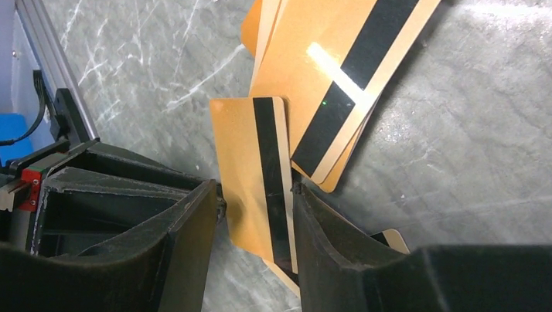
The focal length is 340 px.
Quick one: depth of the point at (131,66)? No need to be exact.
10 inches.
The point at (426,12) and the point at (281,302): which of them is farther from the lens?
The point at (281,302).
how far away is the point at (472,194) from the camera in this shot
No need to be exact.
4 inches.
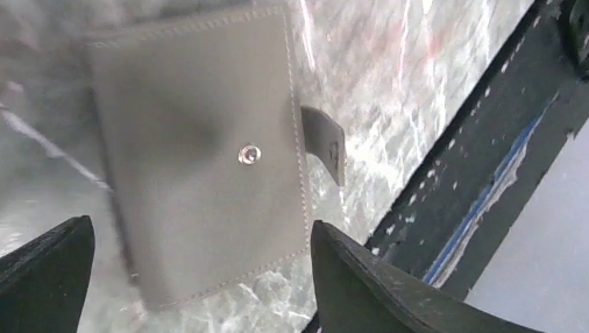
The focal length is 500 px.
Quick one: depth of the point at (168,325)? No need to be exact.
8 inches.
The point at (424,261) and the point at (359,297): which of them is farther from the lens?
The point at (424,261).
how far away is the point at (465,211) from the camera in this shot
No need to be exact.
14 inches.
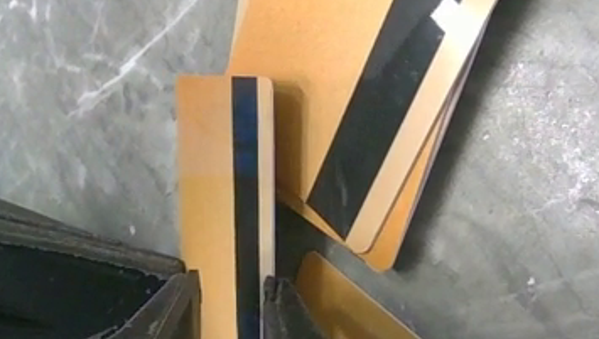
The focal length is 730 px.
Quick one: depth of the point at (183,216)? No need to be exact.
7 inches.
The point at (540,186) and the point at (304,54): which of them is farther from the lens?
The point at (304,54).
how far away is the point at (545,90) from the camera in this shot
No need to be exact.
5 inches.
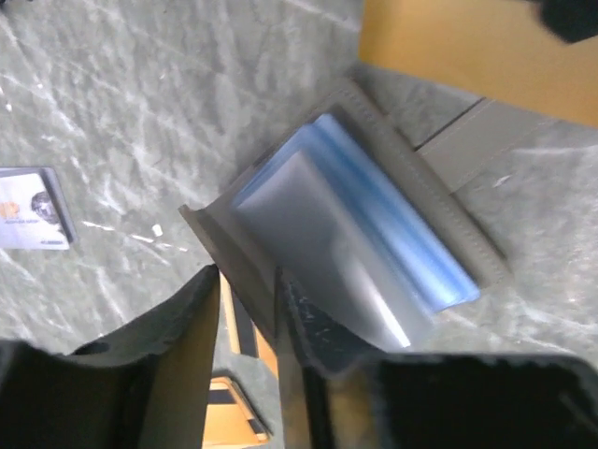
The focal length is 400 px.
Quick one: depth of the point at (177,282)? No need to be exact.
10 inches.
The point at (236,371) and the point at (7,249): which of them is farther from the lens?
The point at (7,249).
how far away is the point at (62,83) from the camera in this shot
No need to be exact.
8 inches.
